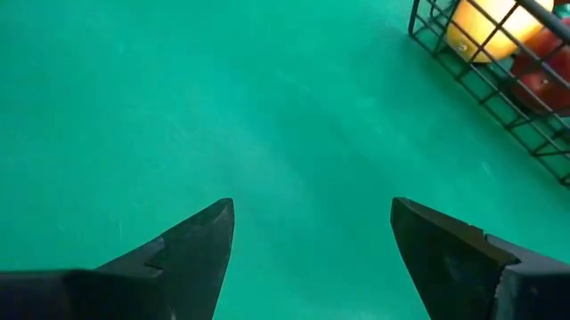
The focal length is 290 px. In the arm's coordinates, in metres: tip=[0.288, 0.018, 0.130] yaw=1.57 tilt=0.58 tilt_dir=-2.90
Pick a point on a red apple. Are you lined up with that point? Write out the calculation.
Red apple: at (545, 87)
Spot straight below the gripper: (329, 215)
Gap right in the image ≈ 0.156 m
Gap up in the image ≈ 0.088 m
Image right, in the arm's axes = (cos(yaw), sin(yaw)) = (cos(1.57), sin(1.57)) = (0.001, 1.000)
Image up, in the arm's axes = (-sin(yaw), cos(yaw)) = (-1.000, 0.001)
Move = gap right × image right + gap up × image up = 0.156 × (0.001, 1.000) + 0.088 × (-1.000, 0.001) = (-0.088, 0.156) m
Target = tip + move = (0.288, 0.018) + (-0.088, 0.156) = (0.200, 0.174) m
Distance to move = √((-0.088)² + 0.156²) = 0.179 m
Lined up (within 0.02 m)? 0.179 ≥ 0.02, so no
